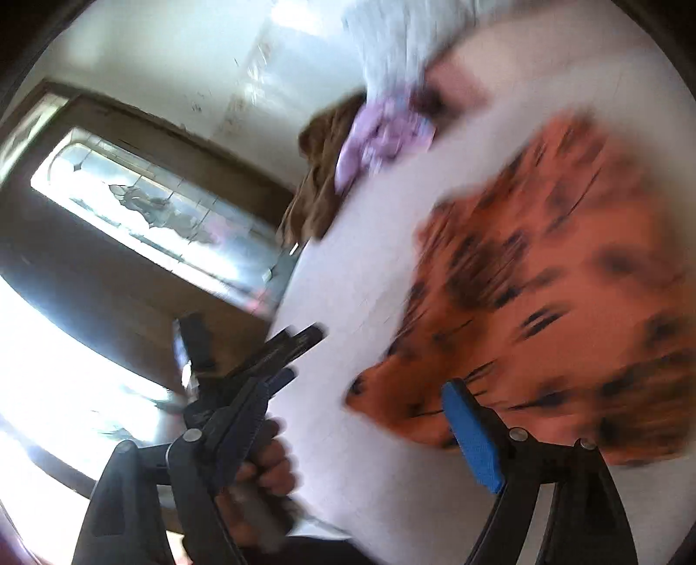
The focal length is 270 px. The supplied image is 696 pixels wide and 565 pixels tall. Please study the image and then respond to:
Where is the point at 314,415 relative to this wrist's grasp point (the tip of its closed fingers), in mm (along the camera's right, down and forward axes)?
(-54, 118, 222)

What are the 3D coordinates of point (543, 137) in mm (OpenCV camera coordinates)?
(176, -155, 161)

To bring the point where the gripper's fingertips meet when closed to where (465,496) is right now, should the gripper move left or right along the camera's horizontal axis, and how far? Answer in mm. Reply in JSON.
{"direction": "right", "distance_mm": 82}

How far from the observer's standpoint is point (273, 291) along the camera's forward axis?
3.428 feet

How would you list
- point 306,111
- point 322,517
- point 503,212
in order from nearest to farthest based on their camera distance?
point 503,212 < point 322,517 < point 306,111

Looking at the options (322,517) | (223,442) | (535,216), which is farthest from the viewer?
(322,517)

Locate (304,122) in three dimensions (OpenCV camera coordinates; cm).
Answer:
(-19.1, -72.8, 87.1)

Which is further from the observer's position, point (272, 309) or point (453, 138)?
point (272, 309)

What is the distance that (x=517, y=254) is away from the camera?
16.5 cm

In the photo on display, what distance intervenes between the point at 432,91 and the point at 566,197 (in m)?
0.478

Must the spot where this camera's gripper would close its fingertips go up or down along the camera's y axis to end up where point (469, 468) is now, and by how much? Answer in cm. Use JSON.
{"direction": "down", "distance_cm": 8.5}

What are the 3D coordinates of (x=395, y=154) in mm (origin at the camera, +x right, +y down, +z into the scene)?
(89, -318, 491)

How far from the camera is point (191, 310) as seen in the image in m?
0.838

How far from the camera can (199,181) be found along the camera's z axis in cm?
89.6

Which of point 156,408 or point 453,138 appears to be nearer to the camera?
point 453,138

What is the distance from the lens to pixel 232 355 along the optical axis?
0.899m

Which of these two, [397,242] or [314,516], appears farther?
[397,242]

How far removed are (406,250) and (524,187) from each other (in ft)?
0.636

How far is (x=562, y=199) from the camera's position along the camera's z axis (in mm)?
143

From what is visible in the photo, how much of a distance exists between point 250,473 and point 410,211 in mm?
398

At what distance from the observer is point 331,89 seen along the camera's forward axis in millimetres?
707

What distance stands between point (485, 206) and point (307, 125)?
0.883m

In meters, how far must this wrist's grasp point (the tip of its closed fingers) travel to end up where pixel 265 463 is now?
0.121

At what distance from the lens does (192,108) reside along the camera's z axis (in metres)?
0.814

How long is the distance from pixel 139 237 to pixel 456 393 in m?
1.110

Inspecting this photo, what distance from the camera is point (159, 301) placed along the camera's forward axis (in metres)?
0.772

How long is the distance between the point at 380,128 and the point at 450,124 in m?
0.142
